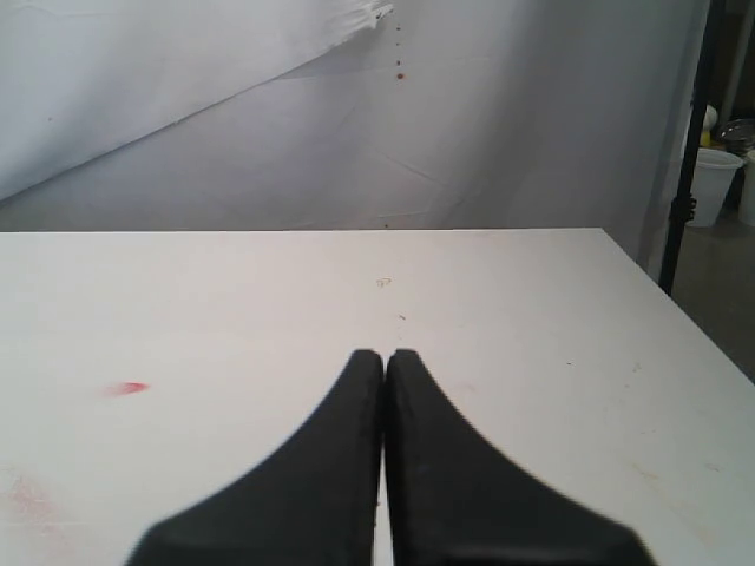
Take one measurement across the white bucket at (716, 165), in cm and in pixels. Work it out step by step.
Real size ≈ 35.5 cm
Edge pixels: (707, 225), (721, 151)
Size in pixels = sqrt((721 - 707)^2 + (225 - 151)^2) = 75 px
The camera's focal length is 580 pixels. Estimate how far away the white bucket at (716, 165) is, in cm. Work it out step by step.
Depth = focal length * real size / size in pixels = 580 * 35.5 / 75 = 274.5 cm
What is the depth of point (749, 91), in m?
3.516
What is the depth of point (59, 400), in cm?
42.2
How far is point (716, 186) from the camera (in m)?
2.665
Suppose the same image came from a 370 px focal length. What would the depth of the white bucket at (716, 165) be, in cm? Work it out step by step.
Depth = focal length * real size / size in pixels = 370 * 35.5 / 75 = 175.1 cm
